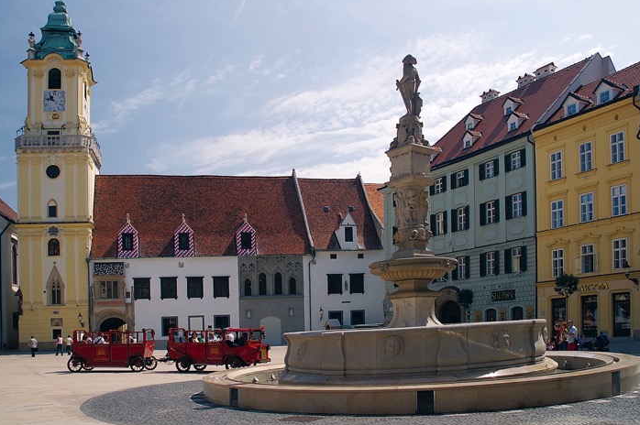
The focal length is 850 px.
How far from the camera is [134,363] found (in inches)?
1237

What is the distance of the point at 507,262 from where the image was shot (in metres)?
46.3

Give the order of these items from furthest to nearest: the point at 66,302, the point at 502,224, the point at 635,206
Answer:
the point at 66,302 > the point at 502,224 > the point at 635,206

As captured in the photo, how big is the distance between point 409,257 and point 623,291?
23099 mm

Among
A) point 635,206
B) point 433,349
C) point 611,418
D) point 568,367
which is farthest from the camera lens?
point 635,206

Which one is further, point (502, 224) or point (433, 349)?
point (502, 224)

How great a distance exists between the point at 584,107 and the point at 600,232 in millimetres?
6316

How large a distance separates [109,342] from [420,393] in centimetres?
2111

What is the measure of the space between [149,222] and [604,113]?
108ft

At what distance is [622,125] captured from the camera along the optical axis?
1517 inches

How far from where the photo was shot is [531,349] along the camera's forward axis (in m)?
16.5

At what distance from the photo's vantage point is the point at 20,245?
5637 centimetres

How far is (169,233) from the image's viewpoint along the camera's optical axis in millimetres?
59394

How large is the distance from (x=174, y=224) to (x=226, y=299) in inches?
261

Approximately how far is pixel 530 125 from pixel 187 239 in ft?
83.5

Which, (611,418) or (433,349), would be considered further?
(433,349)

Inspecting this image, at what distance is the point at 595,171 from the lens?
39960 millimetres

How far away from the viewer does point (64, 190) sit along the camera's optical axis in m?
56.9

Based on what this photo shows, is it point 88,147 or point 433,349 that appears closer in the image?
point 433,349

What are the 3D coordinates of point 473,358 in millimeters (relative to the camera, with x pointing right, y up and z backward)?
(2778, -2645, -15417)

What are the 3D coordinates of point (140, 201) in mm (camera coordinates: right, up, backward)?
(-12949, 828, -61359)

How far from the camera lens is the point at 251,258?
59.3 meters

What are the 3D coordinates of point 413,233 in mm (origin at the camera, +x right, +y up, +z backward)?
(2028, -445, -18357)
